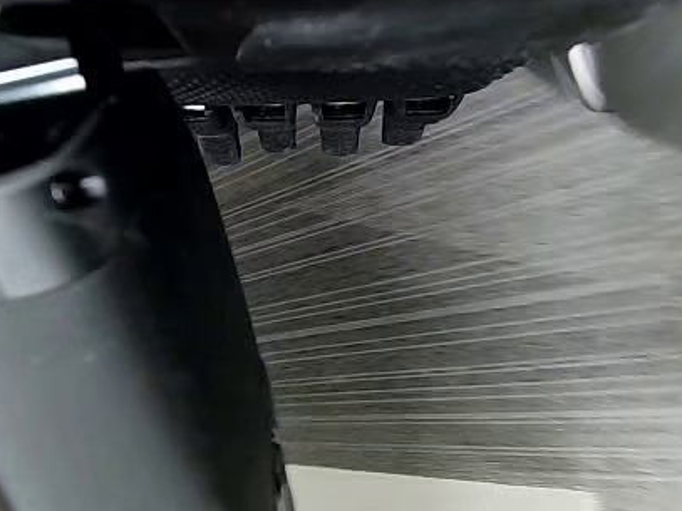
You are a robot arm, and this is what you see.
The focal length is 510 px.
Seen from the camera, the point at [396, 419] lies at a depth of 76.1 cm.
Looking at the point at [17, 448] and the point at [572, 245], what sits nearer the lens is the point at [17, 448].
In this image, the depth of the point at [651, 320] is roughly 56.3 cm.
The range from the camera to the point at [587, 314] is 59.2 cm.
Looking through the camera, the point at [217, 382] is about 5.9 cm away.
